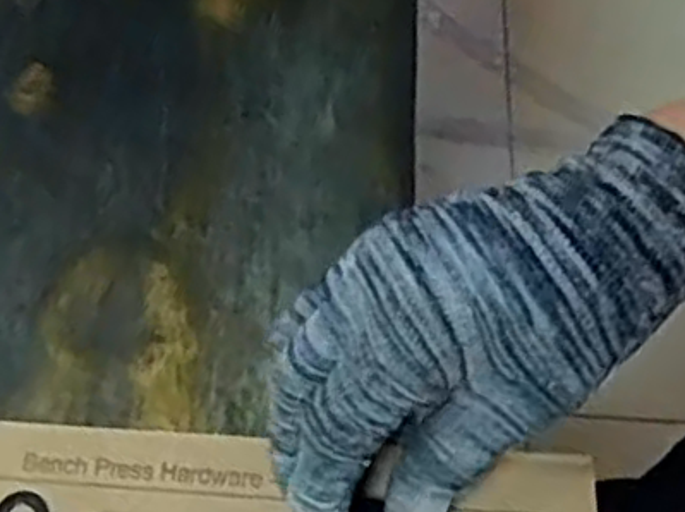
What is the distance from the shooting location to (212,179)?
41.9cm

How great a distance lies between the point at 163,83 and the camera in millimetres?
439

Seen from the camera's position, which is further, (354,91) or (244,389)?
(354,91)

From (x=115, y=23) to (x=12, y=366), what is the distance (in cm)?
16.2

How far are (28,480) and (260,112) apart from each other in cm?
17.7

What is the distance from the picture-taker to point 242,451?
1.215 feet

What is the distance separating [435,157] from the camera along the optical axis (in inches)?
49.46

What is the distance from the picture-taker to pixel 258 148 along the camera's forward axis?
427mm

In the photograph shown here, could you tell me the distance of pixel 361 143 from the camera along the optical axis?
16.87 inches

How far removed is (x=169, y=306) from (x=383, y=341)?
12.4cm

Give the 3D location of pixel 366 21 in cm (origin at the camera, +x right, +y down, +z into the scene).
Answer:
(1.1, -10.4, 45.4)

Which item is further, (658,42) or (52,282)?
(658,42)

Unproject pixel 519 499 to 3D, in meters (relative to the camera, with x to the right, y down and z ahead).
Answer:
(0.060, 0.083, 0.365)

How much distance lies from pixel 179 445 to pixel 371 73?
0.18 metres

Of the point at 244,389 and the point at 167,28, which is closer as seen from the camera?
the point at 244,389

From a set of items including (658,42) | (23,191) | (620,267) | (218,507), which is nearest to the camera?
(620,267)

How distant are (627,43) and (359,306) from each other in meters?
1.13

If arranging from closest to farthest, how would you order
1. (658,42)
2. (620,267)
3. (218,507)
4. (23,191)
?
(620,267) < (218,507) < (23,191) < (658,42)

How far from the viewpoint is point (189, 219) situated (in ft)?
1.35

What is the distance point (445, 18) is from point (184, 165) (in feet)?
3.20

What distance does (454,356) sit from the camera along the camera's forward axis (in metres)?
0.30

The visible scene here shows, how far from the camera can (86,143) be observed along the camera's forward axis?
1.394 feet

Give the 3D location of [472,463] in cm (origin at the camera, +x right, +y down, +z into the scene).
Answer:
(4.0, 6.4, 32.7)
